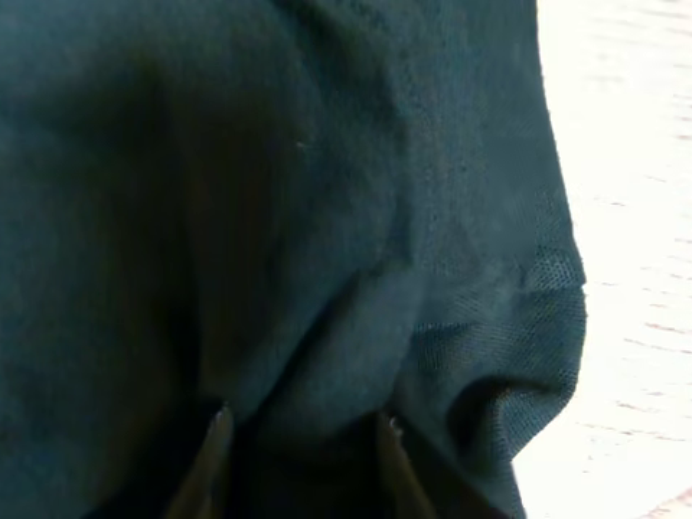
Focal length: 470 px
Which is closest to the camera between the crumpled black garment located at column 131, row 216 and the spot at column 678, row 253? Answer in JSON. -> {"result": "crumpled black garment located at column 131, row 216"}
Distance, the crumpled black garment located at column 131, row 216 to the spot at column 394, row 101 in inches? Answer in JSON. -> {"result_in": 2.4}
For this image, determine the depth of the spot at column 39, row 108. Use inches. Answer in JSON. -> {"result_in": 3.7}
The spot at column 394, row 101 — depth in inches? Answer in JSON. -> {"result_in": 3.9}
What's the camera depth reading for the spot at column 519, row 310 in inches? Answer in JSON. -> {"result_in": 4.3}
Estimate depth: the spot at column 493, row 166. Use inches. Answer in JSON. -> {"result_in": 4.2}
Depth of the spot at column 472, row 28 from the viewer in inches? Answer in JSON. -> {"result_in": 4.1}
